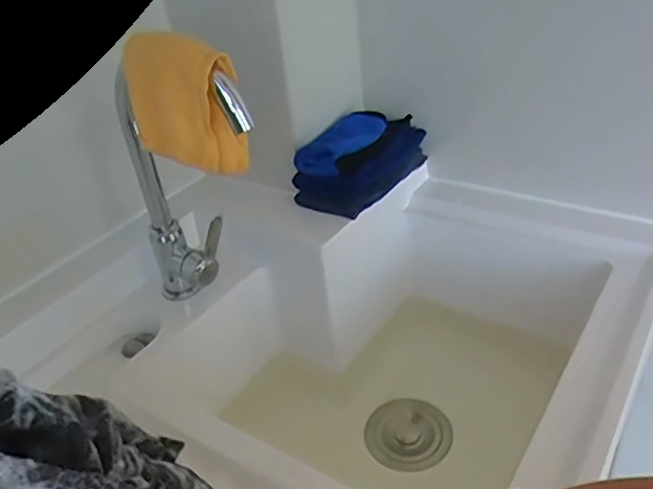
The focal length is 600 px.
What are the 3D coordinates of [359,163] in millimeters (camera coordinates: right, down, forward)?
(43, -106, 789)

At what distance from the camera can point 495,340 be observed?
875 millimetres

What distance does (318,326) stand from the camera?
800 mm

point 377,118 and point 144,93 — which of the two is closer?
point 144,93

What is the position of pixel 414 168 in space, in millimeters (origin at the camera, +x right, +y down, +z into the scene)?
(128, -110, 874)

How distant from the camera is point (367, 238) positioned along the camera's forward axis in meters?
0.949

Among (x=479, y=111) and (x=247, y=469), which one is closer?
(x=247, y=469)

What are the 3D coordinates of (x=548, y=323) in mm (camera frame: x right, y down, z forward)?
(325, 115, 882)

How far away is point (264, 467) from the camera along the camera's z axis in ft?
1.743

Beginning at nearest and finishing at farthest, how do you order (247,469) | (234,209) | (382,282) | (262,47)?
(247,469) → (262,47) → (234,209) → (382,282)

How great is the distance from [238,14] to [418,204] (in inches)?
14.16

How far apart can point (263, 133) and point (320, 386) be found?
0.347 metres

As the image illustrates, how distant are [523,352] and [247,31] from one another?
57.3 cm

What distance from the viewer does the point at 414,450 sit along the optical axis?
753 millimetres

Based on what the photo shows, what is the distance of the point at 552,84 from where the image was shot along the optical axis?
70.7 cm

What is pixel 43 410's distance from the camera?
0.240 m

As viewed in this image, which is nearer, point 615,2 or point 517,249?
point 615,2

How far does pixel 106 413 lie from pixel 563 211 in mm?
702

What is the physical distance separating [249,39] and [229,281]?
31.0cm

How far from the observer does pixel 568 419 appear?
2.830 ft

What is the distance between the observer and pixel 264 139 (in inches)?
31.73

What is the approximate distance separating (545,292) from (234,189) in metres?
0.458

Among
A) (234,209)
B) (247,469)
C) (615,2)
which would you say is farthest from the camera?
(234,209)
